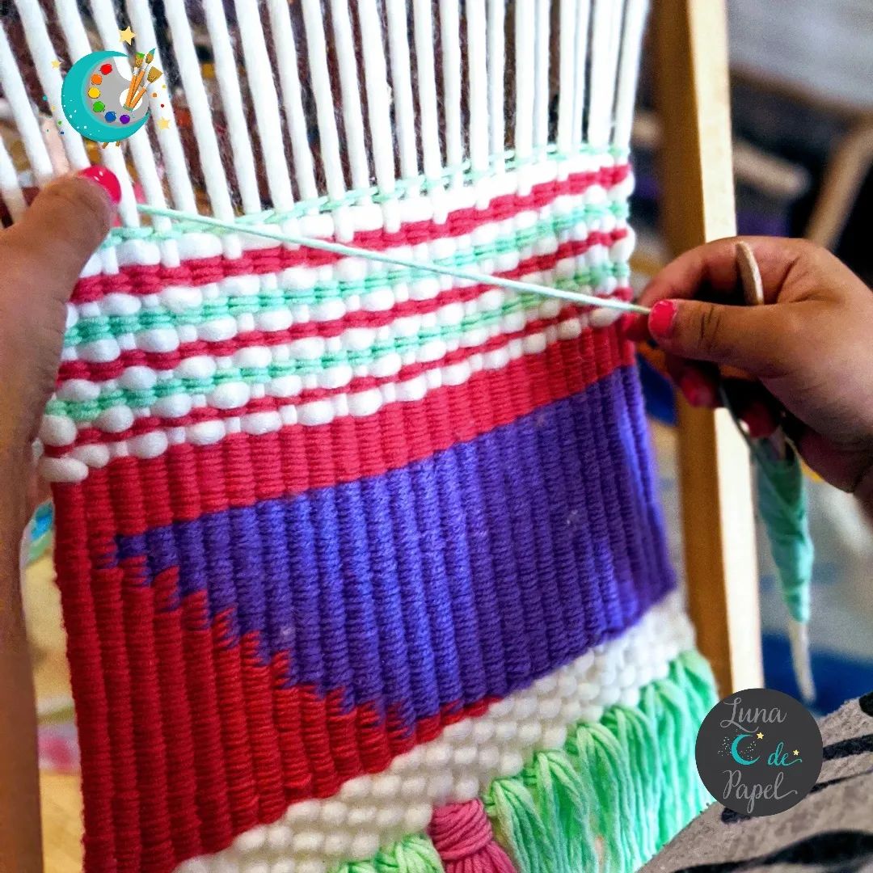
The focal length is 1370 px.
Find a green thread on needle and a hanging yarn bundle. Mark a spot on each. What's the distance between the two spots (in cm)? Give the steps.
Green thread on needle: pixel (398, 263), depth ≈ 48.3 cm
Hanging yarn bundle: pixel (781, 508), depth ≈ 59.0 cm
Gap in the image plane ≈ 18.6 cm
Depth gap = 59.0 - 48.3 = 10.7 cm
Distance = √(gap in the image plane² + depth gap²) = √(18.6² + 10.7²) = 21.5 cm
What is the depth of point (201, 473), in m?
0.477
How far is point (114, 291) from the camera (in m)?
0.455
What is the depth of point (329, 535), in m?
0.496
